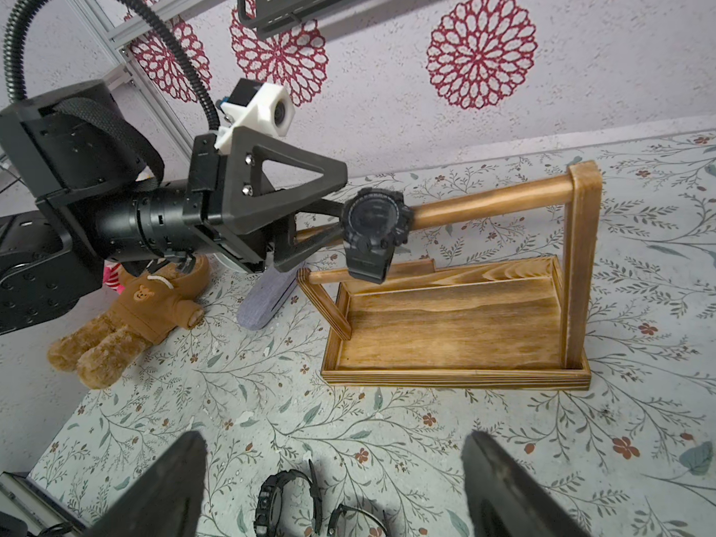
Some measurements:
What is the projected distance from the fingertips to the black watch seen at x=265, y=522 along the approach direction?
139 millimetres
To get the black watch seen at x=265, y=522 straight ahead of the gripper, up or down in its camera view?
down
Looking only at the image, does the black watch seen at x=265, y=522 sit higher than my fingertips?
no
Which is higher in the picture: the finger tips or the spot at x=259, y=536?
the finger tips
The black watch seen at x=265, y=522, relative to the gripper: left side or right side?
left
